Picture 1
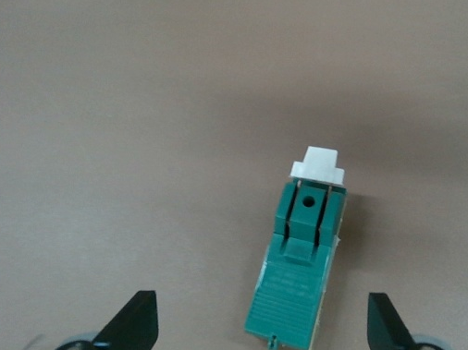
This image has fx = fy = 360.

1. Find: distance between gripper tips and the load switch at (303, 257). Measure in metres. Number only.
0.082
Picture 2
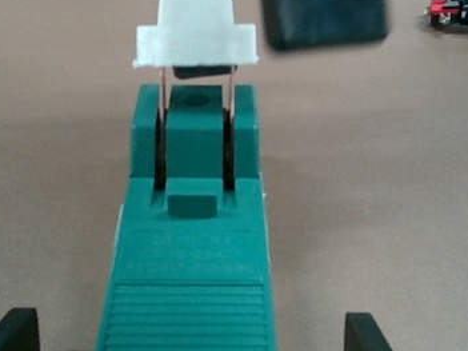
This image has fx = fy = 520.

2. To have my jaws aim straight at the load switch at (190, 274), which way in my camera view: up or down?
up
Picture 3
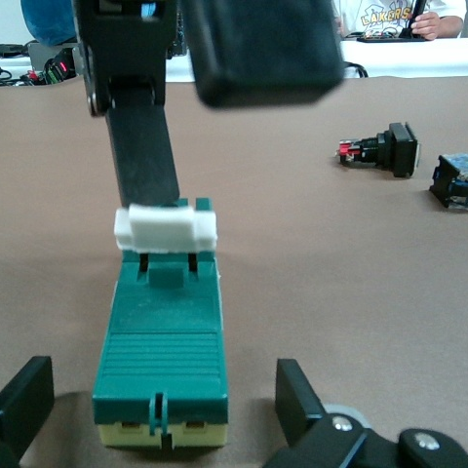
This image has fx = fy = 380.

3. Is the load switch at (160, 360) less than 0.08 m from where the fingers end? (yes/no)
Yes.
